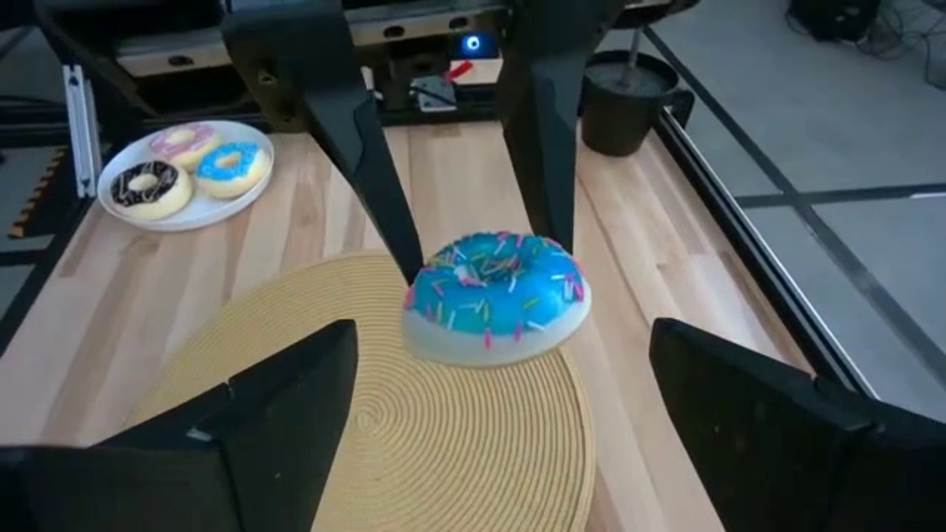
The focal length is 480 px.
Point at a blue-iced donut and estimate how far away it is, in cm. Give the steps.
Pixel: (497, 303)
Opposite edges: (405, 298), (590, 298)
Apparent size = 590 - 405 = 185 px
Actual size ≈ 4.4 cm
Distance = focal length × actual size / apparent size = 480 × 4.4 / 185 = 11.4 cm
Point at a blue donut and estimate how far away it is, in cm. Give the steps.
Pixel: (215, 172)
Opposite edges: (201, 161), (253, 161)
Apparent size = 253 - 201 = 52 px
Actual size ≈ 6.3 cm
Distance = focal length × actual size / apparent size = 480 × 6.3 / 52 = 58.2 cm
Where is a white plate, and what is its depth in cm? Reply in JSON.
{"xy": [204, 212], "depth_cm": 53.6}
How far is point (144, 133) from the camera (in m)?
0.640
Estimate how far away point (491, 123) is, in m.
0.687
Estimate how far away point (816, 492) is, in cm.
6.7
